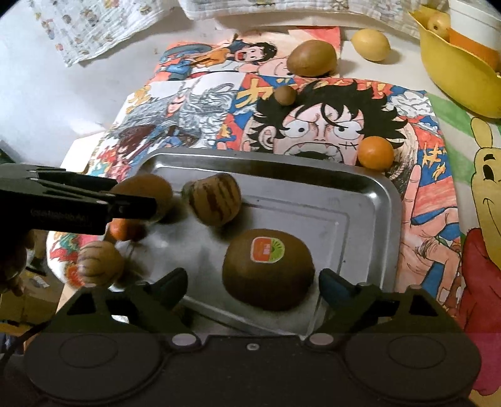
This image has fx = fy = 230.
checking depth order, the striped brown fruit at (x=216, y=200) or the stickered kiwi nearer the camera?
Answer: stickered kiwi
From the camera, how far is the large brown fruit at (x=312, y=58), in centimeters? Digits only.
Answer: 25.0
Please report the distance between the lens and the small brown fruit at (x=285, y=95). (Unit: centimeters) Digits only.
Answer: 25.6
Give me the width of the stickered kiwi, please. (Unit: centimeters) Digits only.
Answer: 6.4
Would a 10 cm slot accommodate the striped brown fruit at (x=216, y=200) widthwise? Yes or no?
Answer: Yes
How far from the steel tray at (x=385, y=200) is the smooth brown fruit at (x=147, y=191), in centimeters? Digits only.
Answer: 22.0
